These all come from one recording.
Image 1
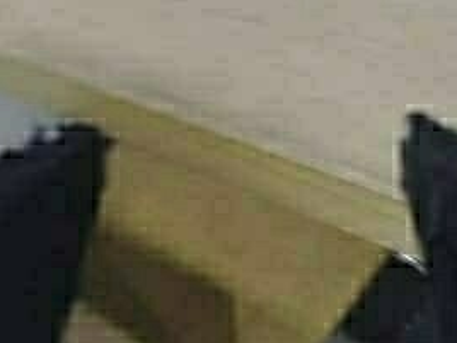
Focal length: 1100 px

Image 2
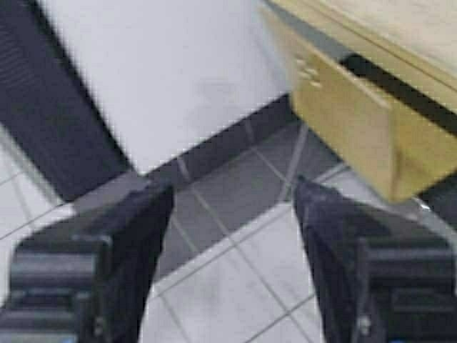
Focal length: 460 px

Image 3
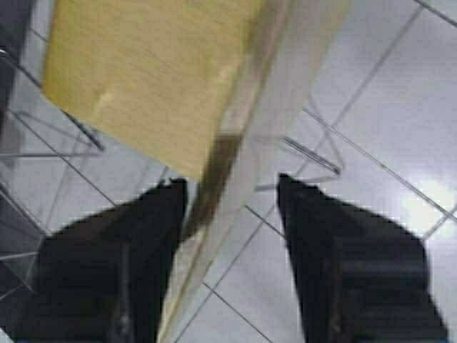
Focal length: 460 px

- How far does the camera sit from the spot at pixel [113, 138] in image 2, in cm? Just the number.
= 170.1
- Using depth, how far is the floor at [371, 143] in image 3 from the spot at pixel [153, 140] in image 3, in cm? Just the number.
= 49.4
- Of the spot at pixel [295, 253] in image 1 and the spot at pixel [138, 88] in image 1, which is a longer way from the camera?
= spot at pixel [295, 253] in image 1
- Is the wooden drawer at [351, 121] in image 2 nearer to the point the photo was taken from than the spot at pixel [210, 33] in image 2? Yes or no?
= Yes.
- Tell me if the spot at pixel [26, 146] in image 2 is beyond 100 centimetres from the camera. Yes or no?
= Yes.
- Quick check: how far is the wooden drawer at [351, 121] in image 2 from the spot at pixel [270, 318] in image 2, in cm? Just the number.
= 69.8
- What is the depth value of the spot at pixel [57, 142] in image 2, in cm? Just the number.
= 155.3
